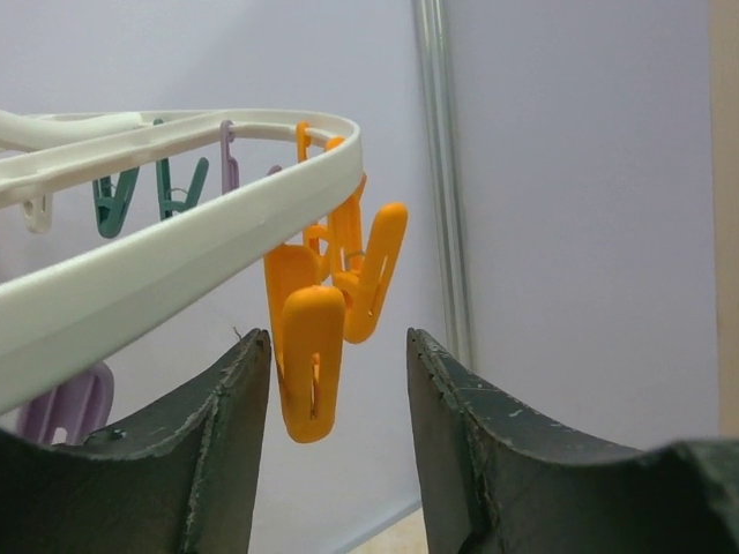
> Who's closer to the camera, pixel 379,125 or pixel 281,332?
Pixel 281,332
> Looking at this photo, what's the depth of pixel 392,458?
27.9 inches
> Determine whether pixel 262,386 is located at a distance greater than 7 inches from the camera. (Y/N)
N
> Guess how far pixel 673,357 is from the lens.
22.0 inches
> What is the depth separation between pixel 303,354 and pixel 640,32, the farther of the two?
16.0 inches
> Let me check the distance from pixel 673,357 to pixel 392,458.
14.8 inches
